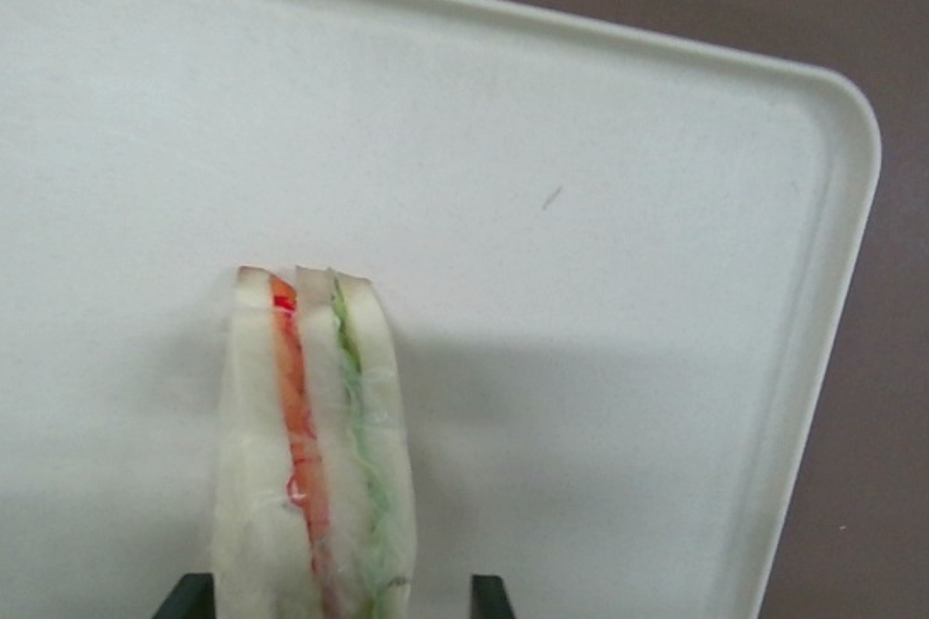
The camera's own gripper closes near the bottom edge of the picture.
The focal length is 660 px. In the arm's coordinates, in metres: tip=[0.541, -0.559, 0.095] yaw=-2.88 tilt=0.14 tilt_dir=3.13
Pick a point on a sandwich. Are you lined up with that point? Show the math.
Sandwich: at (317, 498)
Where the gripper would land: (343, 584)
Offset right in the picture ~ -0.006 m
Offset up in the picture ~ 0.019 m
Picture right, in the arm's axes = (cos(yaw), sin(yaw)) = (cos(-2.88), sin(-2.88)) = (-0.966, -0.259)
Picture up, in the arm's axes = (-sin(yaw), cos(yaw)) = (0.259, -0.966)
Move = offset right * picture right + offset up * picture up = -0.006 * (-0.966, -0.259) + 0.019 * (0.259, -0.966) = (0.011, -0.017) m
New position = tip + move = (0.541, -0.559) + (0.011, -0.017) = (0.552, -0.576) m
Length of the move = sqrt(0.011**2 + (-0.017)**2) = 0.02025 m
Lined up (within 0.02 m)? 0.02025 >= 0.02, so no
